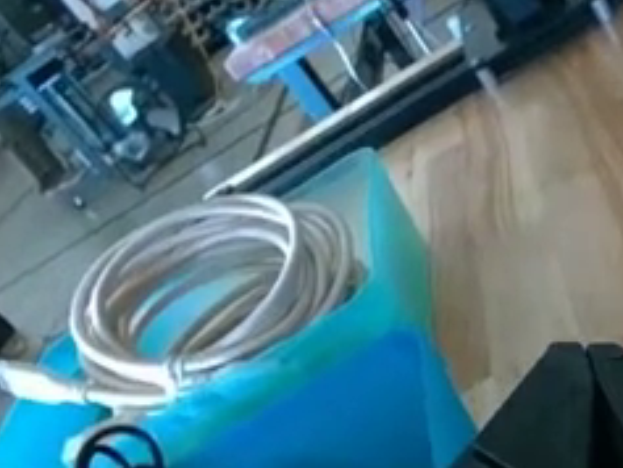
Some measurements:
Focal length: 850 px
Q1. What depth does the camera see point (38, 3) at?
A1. 5021 millimeters

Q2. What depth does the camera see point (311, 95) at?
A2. 1798 millimeters

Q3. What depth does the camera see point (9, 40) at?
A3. 5058 millimeters

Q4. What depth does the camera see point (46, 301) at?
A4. 4631 millimeters

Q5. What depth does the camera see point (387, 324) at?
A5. 383 millimeters

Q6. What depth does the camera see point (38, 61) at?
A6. 5085 millimeters

